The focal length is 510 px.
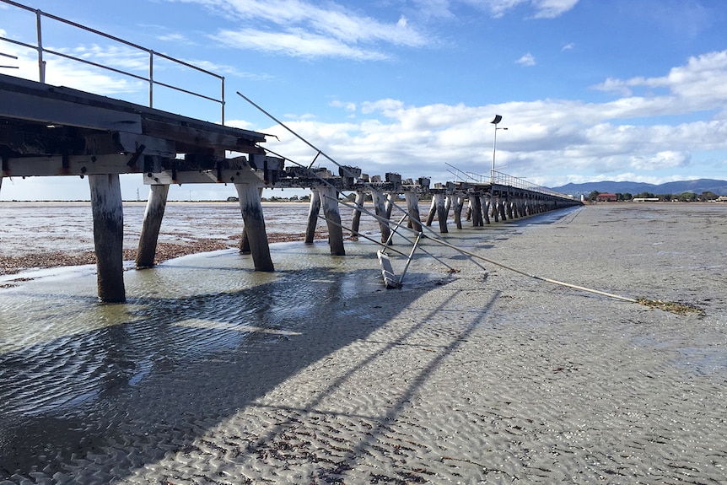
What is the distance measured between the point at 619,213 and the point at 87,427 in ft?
214

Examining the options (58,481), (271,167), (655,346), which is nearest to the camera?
(58,481)

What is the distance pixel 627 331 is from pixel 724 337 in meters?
1.29

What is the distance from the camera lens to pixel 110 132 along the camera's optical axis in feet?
30.7

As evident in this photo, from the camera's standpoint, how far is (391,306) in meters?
9.83

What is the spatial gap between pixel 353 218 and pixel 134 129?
57.7ft

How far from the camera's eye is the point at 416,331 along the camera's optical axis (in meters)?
7.95

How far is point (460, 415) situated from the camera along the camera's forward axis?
498 cm

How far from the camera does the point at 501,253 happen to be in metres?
18.5

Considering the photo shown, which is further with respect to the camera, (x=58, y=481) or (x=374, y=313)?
(x=374, y=313)

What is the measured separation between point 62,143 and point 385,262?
749cm

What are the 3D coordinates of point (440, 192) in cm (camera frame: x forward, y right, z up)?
(2988, 449, 290)

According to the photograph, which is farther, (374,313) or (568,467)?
(374,313)

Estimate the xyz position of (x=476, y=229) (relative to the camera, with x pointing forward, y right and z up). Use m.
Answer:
(34.25, 7.57, 0.90)

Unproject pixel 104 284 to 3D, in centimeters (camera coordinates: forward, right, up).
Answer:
(1016, -513, -83)

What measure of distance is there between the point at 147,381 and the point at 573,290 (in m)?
8.73

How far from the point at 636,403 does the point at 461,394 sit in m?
1.75

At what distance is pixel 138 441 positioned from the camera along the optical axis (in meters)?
4.54

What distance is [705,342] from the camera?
7258 millimetres

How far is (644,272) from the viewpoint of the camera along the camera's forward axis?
13555 mm

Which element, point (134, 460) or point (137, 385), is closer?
point (134, 460)

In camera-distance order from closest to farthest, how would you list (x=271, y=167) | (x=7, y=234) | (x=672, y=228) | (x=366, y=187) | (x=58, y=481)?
1. (x=58, y=481)
2. (x=271, y=167)
3. (x=366, y=187)
4. (x=7, y=234)
5. (x=672, y=228)

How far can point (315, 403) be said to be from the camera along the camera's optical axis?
17.4ft
